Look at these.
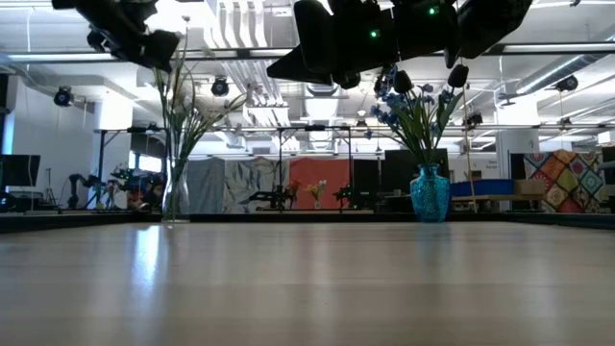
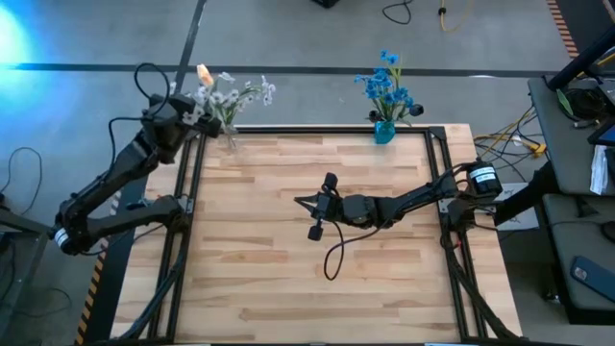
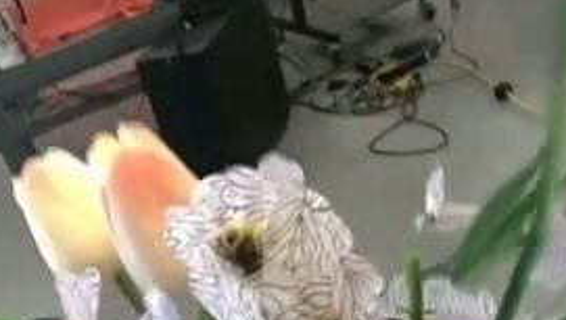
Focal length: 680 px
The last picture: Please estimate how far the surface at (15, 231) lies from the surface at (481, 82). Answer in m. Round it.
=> 1.9
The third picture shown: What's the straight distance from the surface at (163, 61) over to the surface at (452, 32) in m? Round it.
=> 1.6
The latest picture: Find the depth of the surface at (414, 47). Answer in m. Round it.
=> 3.1
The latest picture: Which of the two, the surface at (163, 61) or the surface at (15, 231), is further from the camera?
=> surface at (15, 231)
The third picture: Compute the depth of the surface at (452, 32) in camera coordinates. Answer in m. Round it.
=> 3.2
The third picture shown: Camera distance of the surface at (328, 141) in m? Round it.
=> 2.6
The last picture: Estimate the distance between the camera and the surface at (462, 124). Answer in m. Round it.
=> 2.5
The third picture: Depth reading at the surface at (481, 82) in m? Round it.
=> 2.8
